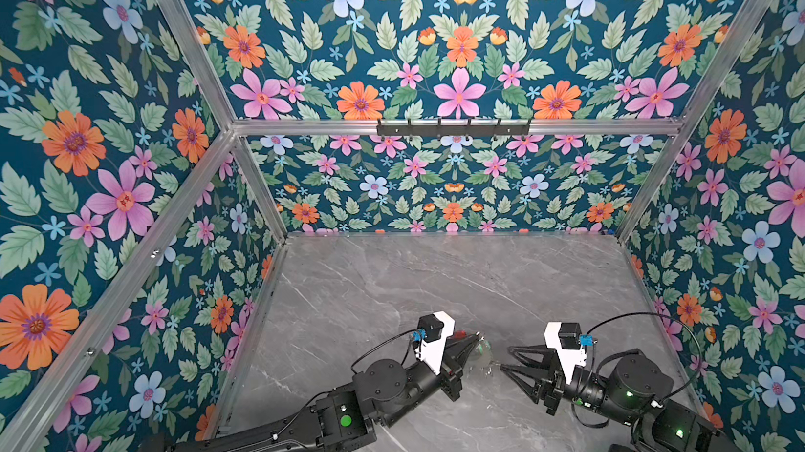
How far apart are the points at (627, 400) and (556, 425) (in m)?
0.409
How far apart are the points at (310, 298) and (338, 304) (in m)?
0.096
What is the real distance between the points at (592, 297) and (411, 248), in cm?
58.4
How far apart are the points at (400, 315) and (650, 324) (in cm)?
70.8
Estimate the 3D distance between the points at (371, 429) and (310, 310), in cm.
60.9
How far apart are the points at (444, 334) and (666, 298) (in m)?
0.854
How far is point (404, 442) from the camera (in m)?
0.823
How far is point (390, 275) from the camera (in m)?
1.130
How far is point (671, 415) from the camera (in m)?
0.507
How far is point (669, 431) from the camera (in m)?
0.493
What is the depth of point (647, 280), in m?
1.146
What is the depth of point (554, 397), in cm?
53.5
